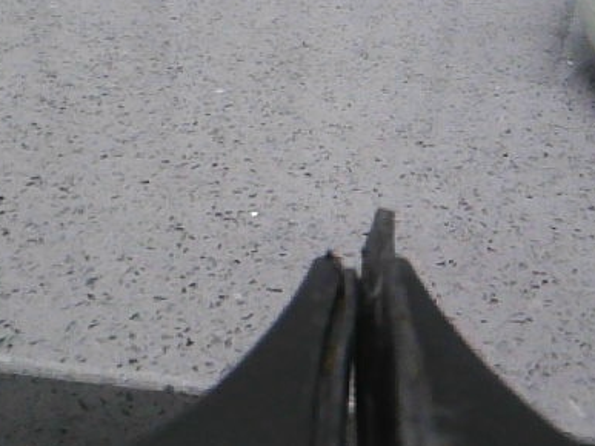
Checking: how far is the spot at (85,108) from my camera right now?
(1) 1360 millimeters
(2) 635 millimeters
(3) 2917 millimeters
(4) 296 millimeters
4
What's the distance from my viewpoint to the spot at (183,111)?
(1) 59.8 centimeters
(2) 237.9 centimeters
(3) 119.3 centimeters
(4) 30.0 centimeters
4
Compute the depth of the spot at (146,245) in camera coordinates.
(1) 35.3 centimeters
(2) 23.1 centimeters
2
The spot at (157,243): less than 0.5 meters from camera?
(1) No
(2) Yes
2
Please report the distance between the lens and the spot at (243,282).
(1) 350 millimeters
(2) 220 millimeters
2
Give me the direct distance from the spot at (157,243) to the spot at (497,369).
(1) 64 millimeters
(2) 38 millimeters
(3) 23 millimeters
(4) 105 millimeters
4
